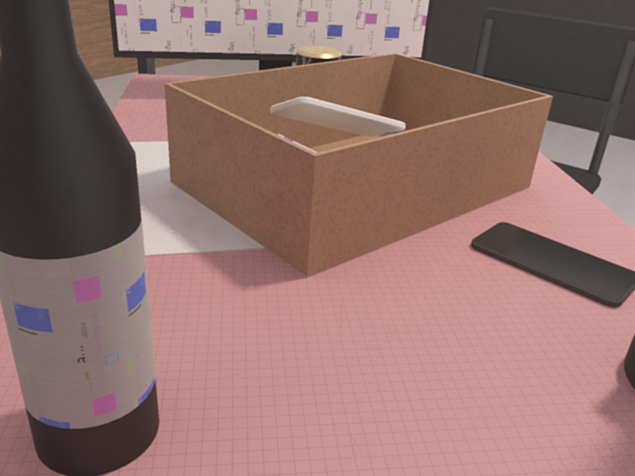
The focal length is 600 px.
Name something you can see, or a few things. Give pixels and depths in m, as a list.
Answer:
- phone (557,263): 0.596 m
- monitor (267,28): 0.983 m

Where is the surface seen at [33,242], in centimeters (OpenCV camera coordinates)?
(-13.1, 0.2, 27.7)

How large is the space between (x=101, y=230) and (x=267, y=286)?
0.266 metres

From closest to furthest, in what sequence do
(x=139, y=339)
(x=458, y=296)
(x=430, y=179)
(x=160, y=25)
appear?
(x=139, y=339), (x=458, y=296), (x=430, y=179), (x=160, y=25)

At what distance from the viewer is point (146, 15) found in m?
0.939

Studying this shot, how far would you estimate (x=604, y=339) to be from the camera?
1.653ft

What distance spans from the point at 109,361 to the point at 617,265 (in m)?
0.500

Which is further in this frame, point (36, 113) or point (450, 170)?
point (450, 170)

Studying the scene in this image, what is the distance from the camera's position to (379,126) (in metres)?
0.731

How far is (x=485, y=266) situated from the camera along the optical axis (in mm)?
599

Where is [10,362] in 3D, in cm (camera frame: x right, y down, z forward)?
(-22.3, 9.0, 43.5)

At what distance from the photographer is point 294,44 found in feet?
3.293

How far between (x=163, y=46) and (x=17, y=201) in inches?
30.17

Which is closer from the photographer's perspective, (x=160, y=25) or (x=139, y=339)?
(x=139, y=339)

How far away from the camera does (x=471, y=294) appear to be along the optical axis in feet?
1.811

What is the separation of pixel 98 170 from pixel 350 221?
32.0 centimetres

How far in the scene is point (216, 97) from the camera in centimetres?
71.5

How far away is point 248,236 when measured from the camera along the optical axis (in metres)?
0.620
